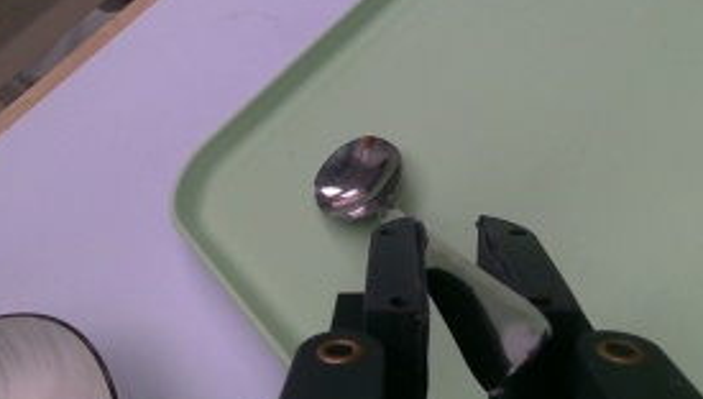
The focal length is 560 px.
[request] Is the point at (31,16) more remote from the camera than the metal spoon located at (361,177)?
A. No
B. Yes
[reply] B
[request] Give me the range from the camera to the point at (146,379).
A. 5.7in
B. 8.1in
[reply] B
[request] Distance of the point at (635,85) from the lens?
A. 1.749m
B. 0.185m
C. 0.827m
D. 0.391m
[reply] B
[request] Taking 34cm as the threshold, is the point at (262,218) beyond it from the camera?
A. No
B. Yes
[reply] A
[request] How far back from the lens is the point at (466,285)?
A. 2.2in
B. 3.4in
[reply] B
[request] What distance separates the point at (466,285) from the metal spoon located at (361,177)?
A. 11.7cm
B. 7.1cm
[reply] A
